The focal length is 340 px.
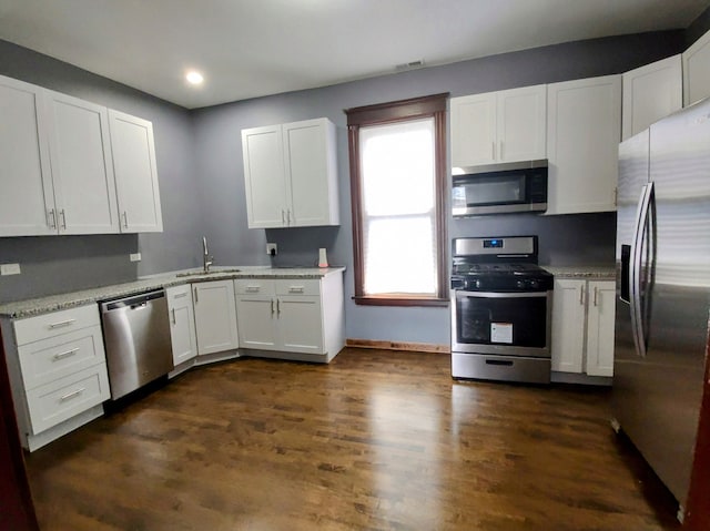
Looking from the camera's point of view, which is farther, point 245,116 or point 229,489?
point 245,116

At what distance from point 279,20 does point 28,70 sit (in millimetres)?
2043

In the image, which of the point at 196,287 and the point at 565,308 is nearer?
the point at 565,308

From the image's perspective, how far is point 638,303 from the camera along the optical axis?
172 cm

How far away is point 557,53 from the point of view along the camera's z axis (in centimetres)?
299

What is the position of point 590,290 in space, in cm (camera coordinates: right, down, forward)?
(180, 20, 258)

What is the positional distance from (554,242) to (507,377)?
1.32 m

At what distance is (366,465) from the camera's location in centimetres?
191

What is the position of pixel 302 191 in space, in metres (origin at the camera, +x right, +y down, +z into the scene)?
(-0.55, -0.78, 3.52)

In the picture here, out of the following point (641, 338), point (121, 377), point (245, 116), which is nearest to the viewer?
point (641, 338)

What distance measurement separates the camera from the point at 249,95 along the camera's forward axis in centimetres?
383

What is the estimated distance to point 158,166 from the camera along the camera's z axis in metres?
3.72

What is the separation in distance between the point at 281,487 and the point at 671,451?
74.3 inches

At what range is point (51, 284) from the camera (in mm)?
2732

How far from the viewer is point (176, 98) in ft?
12.5

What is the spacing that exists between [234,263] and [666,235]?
3.97 m

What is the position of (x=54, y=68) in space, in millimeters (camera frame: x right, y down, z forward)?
(-2520, -1658, 2836)

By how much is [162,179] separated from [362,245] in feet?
7.73

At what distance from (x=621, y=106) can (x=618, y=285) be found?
1.58m

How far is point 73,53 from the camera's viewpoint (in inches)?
110

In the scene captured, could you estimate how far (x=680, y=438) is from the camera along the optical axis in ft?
4.95

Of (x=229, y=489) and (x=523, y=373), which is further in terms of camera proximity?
(x=523, y=373)

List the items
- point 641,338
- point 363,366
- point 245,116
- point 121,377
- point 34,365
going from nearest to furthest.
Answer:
point 641,338 → point 34,365 → point 121,377 → point 363,366 → point 245,116
